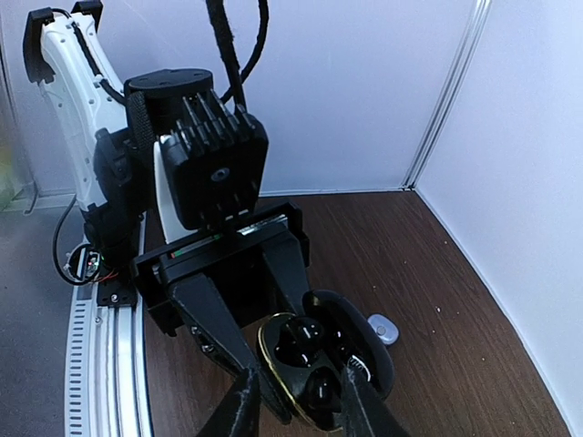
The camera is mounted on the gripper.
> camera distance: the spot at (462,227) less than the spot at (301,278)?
nope
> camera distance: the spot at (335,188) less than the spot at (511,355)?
nope
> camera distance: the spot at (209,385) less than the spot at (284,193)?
yep
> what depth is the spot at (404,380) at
roughly 42.7 cm
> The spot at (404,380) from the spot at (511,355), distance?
roughly 27.1 cm
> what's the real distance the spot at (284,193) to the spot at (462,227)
roughly 46.4 cm
